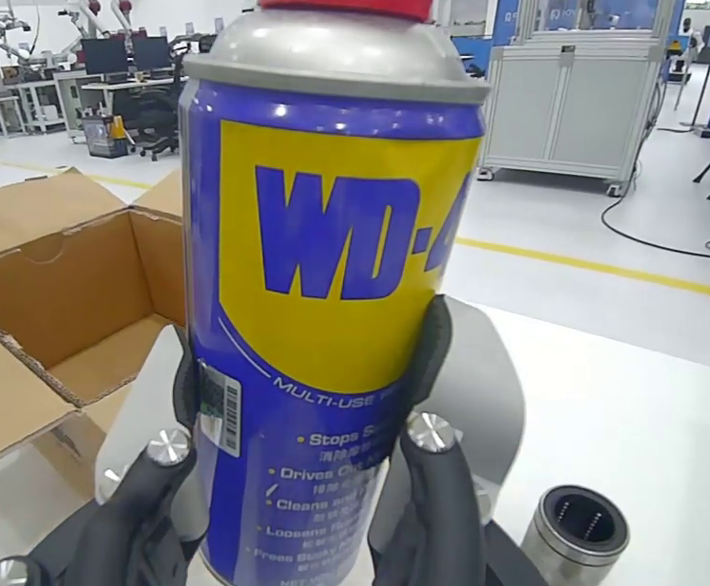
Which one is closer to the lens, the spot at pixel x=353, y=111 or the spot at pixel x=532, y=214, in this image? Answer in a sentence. The spot at pixel x=353, y=111 is nearer the lens.
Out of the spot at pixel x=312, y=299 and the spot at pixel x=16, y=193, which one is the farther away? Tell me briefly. Looks like the spot at pixel x=16, y=193.
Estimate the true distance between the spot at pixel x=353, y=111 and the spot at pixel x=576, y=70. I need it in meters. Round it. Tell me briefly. 3.72 meters
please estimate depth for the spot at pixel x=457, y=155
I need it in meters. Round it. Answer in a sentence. It's 0.09 meters away.
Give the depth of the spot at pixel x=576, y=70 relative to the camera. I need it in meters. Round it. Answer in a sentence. It's 3.21 meters away.
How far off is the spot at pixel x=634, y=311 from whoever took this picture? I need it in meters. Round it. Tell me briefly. Estimated at 1.94 meters.
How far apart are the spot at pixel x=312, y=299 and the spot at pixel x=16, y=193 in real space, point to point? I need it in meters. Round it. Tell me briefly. Close to 0.59 meters.
